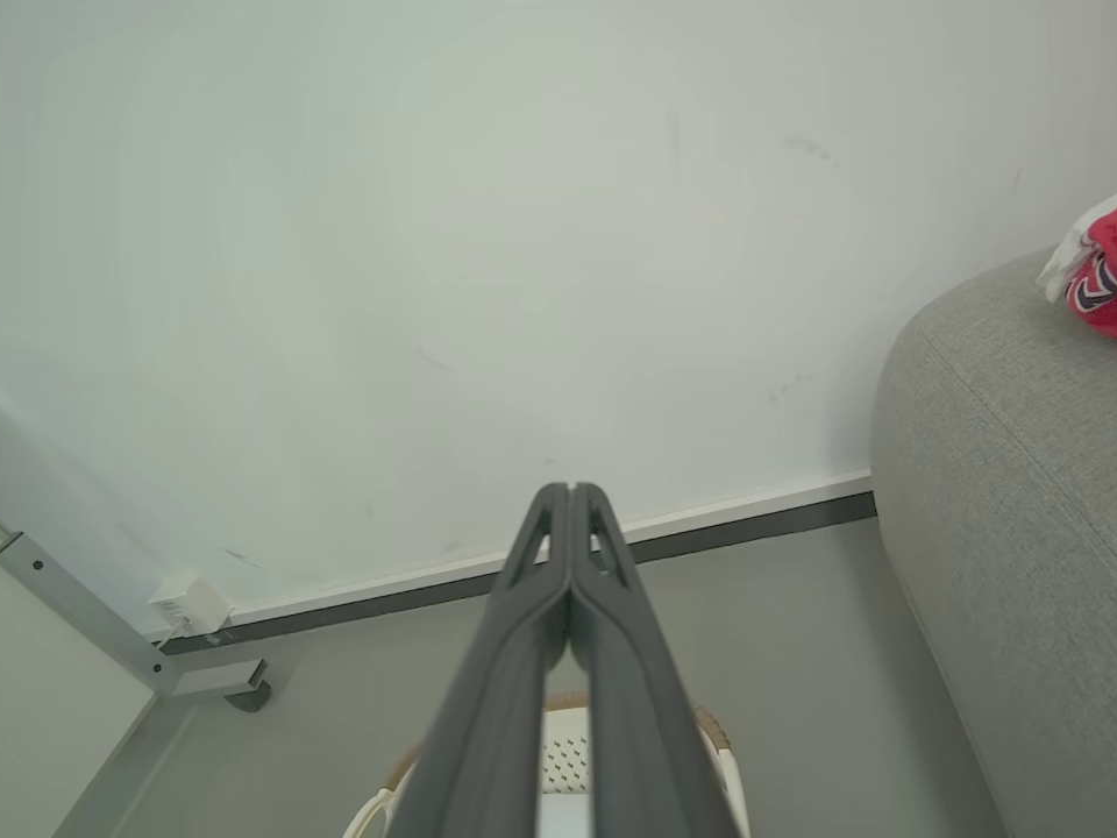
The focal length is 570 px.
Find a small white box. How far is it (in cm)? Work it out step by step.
Position in the image: (189, 597)
Endpoints: (167, 582), (216, 630)
Apparent size = √((216 - 167)² + (630 - 582)²) = 69 px
Actual size ≈ 11.0 cm
Distance from the camera = focal length × actual size / apparent size = 570 × 11.0 / 69 = 90.9 cm
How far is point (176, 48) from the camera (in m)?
0.486
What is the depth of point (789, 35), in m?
0.433
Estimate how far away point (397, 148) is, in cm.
51.7
